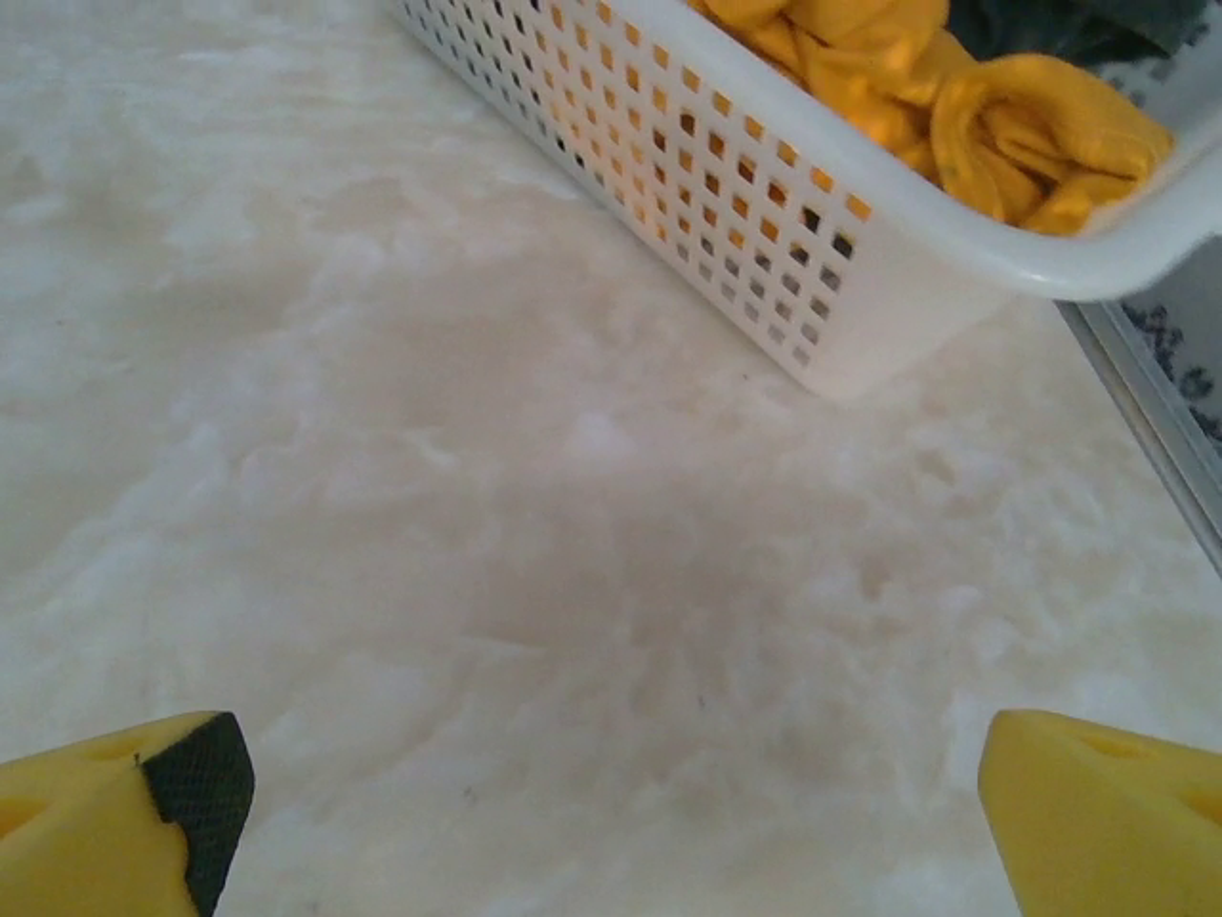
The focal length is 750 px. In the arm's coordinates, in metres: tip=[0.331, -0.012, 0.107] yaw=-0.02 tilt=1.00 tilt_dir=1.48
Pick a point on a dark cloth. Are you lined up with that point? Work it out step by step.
Dark cloth: pixel (1089, 33)
Spot straight below the gripper: (570, 829)
Gap right in the picture ≈ 0.176 m
Gap up in the picture ≈ 0.253 m
Picture right, in the arm's axes = (cos(yaw), sin(yaw)) = (cos(-0.02), sin(-0.02)) = (1.000, -0.020)
Picture up, in the arm's axes = (-sin(yaw), cos(yaw)) = (0.020, 1.000)
Move = gap right × picture right + gap up × picture up = 0.176 × (1.000, -0.020) + 0.253 × (0.020, 1.000) = (0.181, 0.249) m
Goal = tip + move = (0.331, -0.012) + (0.181, 0.249) = (0.512, 0.237) m
Distance to move = √(0.181² + 0.249²) = 0.308 m
Lined up (within 0.02 m)? 0.308 ≥ 0.02, so no
